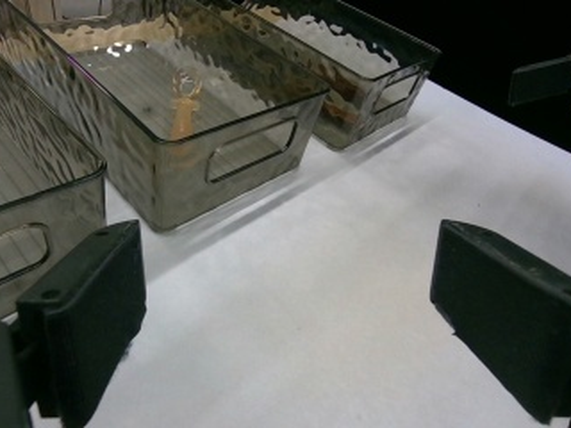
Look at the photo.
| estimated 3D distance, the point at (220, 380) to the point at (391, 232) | 181 millimetres |
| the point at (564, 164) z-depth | 483 millimetres |
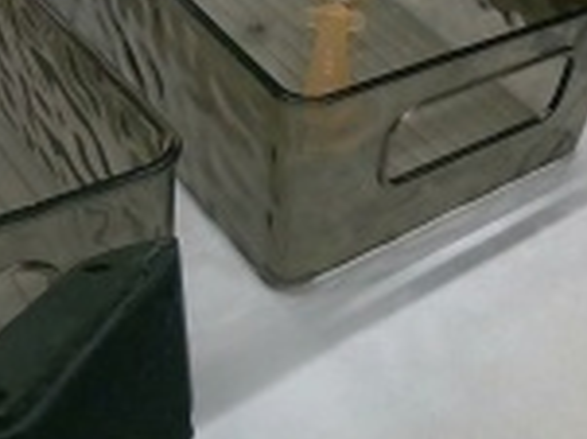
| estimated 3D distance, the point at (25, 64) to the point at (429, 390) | 157 millimetres |
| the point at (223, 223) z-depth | 284 millimetres |
